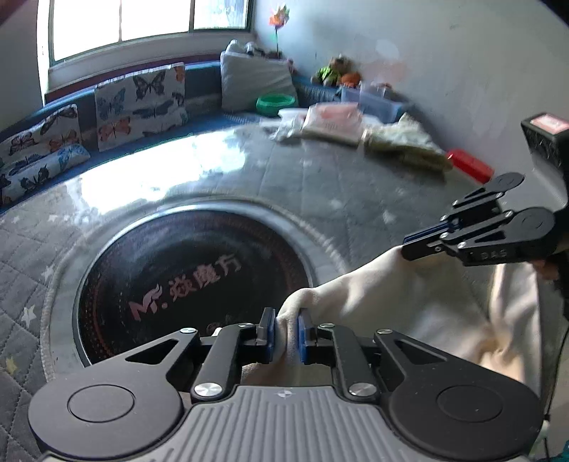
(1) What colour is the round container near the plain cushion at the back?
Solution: Green.
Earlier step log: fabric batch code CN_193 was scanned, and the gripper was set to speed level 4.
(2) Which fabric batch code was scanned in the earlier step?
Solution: CN_193
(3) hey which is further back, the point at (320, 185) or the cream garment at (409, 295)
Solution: the point at (320, 185)
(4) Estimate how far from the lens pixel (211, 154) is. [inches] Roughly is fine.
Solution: 16 in
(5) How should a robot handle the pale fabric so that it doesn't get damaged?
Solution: Grip it gently near an edge and lift it slowly without pulling it tight.
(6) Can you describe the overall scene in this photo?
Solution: A pale piece of fabric is being held up over a grey quilted surface, with a black gripper in the foreground and another black gripper at the right. A large round black mat or disc lies on the surface. Patterned cushions, a window and a group of small items are in the background.
